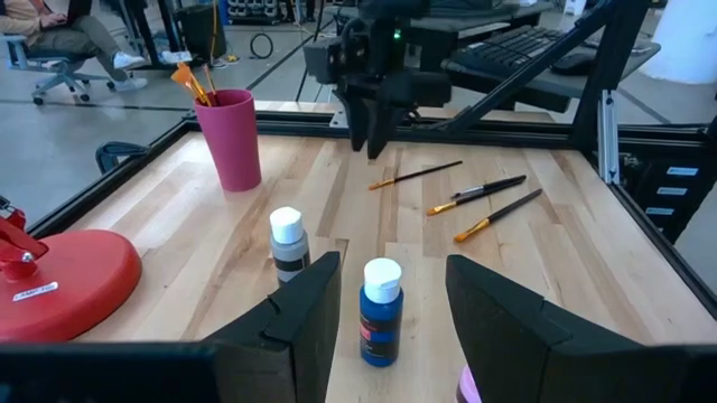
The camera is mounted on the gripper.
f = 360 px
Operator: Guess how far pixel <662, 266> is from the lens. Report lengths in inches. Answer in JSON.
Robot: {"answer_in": 15.6}
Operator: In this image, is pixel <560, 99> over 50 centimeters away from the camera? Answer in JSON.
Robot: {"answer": true}
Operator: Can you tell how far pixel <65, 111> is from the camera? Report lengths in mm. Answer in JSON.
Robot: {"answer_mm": 2997}
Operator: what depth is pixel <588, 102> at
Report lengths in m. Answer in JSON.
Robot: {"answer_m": 0.589}
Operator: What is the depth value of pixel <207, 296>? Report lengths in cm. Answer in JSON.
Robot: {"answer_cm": 36.7}
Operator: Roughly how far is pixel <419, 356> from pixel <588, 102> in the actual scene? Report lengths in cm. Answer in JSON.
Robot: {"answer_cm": 51.9}
